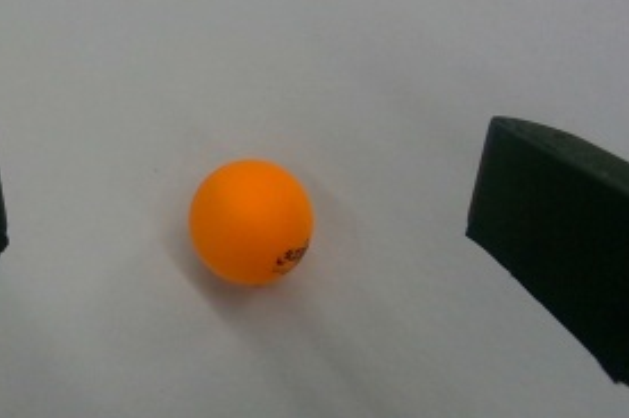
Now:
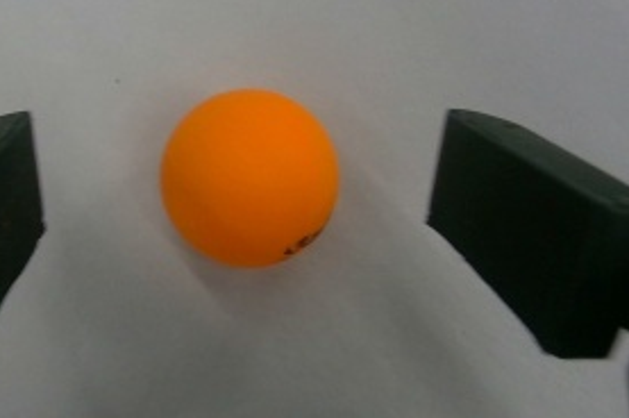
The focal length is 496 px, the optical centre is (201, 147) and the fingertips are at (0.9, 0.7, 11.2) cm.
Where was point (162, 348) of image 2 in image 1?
[181, 368]
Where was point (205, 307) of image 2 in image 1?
[218, 333]
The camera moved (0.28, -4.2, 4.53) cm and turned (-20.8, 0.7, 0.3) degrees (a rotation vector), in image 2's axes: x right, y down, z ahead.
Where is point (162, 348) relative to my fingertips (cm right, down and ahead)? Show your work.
Match in image 1: (181, 368)
Lens distortion: small
Corrected for the turn = (181, 368) rotated by (20.8, -0.7, -0.3) degrees = (177, 175)
Shift in y = 175 - 348 = -173 px
Pixels from centre = 175 - 147 = 28 px
Depth = (focal length * move down - pixels from centre * move ahead) / shift = (496 * (-4.2) - 28 * 4.53) / (-173) = (-2083.2 - 126.84) / (-173) = -2210.04 / (-173) = 12.8 cm
Right of the camera = (x - centre x) * depth / focal length = (162 - 201) * 12.8 / 496 = -1.0 cm
Down from the camera = (y - centre y) * depth / focal length = (348 - 147) * 12.8 / 496 = 5.2 cm
From the fingertips = (right, down, depth) - fingertips = (-1.0, 5.2, 12.8) - (0.9, 0.7, 11.2) = (-1.9, 4.5, 1.6) cm
Would closing now pinch that exact spot? no
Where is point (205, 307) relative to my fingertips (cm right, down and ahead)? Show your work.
Match in image 1: (218, 333)
Lens distortion: small
Corrected for the turn = (218, 333) rotated by (20.8, -0.7, -0.3) degrees = (211, 145)
Shift in y = 145 - 307 = -162 px
Pixels from centre = 145 - 147 = -2 px
Depth = (focal length * move down - pixels from centre * move ahead) / shift = (496 * (-4.2) - (-2) * 4.53) / (-162) = (-2083.2 - (-9.06)) / (-162) = -2074.14 / (-162) = 12.8 cm
Right of the camera = (x - centre x) * depth / focal length = (205 - 201) * 12.8 / 496 = 0.1 cm
Down from the camera = (y - centre y) * depth / focal length = (307 - 147) * 12.8 / 496 = 4.1 cm
From the fingertips = (right, down, depth) - fingertips = (0.1, 4.1, 12.8) - (0.9, 0.7, 11.2) = (-0.8, 3.4, 1.6) cm
Would closing now pinch that exact spot? no
